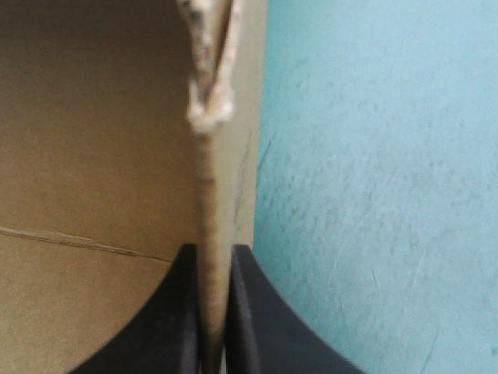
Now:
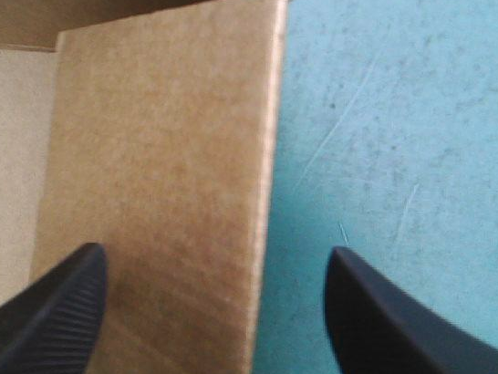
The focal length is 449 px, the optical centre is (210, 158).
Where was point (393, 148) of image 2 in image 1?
[410, 228]
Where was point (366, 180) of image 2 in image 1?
[392, 248]
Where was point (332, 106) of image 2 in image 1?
[369, 198]
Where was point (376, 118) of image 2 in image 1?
[398, 208]
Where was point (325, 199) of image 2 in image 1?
[363, 258]
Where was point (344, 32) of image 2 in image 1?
[377, 153]
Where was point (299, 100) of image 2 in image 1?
[347, 192]
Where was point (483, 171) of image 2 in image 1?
[472, 249]
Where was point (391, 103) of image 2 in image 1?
[409, 200]
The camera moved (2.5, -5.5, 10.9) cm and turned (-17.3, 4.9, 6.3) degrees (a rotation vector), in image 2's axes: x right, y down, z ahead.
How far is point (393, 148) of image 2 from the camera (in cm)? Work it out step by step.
In image 1: (410, 228)
Lens distortion: small
With the camera's turn undone = (410, 228) rotated by (17.3, -4.9, -6.3) degrees = (365, 72)
Parallax in y = 72 − 148 = -76 px
Pixels from centre = 72 − 158 = -86 px
Depth = (focal length × move down − pixels from centre × move ahead) / parallax = (449 × (-5.5) − (-86) × 10.9) / (-76) = (-2469.5 − (-937.4)) / (-76) = -1532.1 / (-76) = 20.2 cm
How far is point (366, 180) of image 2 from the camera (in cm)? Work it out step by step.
In image 1: (392, 248)
Lens distortion: small
With the camera's turn undone = (392, 248) rotated by (17.3, -4.9, -6.3) degrees = (348, 93)
Parallax in y = 93 − 180 = -87 px
Pixels from centre = 93 − 158 = -65 px
Depth = (focal length × move down − pixels from centre × move ahead) / parallax = (449 × (-5.5) − (-65) × 10.9) / (-87) = (-2469.5 − (-708.5)) / (-87) = -1761 / (-87) = 20.2 cm
